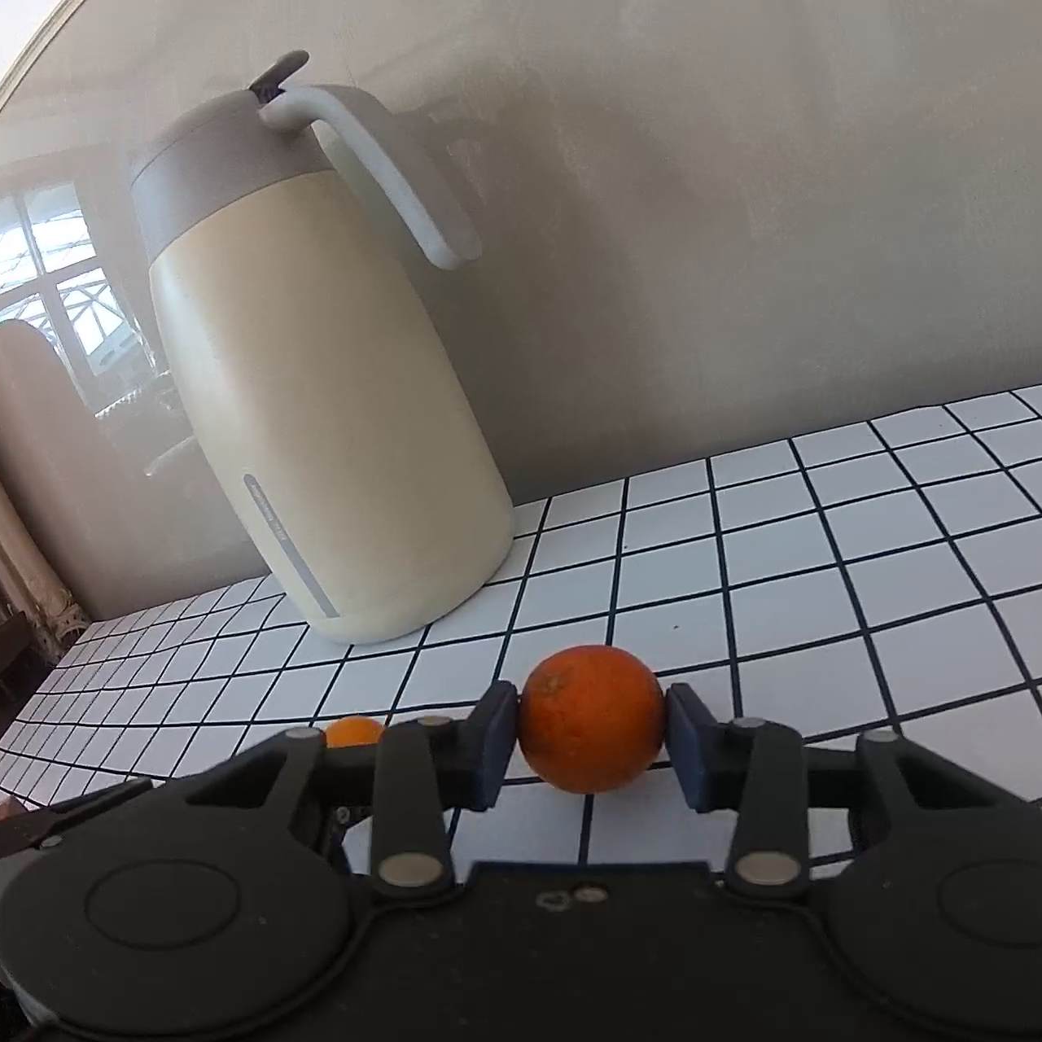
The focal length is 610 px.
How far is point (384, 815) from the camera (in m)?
0.066
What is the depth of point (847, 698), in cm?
17.4
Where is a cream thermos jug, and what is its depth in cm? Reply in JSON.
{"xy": [328, 409], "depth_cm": 23.1}
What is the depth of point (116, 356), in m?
0.366
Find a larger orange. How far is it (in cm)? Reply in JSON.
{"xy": [590, 703], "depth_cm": 12.6}
